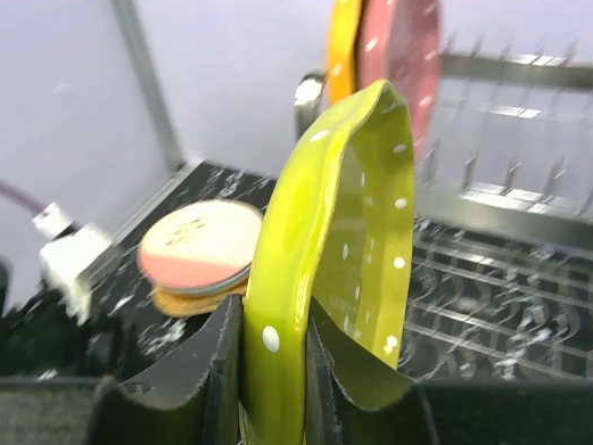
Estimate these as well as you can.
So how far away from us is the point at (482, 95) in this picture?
65.3 centimeters.
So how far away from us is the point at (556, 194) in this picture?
70.7 centimeters.
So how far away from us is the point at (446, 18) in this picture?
61.3 centimeters.
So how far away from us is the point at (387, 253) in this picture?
23.9 centimeters.
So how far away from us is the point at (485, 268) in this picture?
75.0 centimeters.
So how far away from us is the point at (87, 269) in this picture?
35.3 centimeters.
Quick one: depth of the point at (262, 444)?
11.6 centimeters.
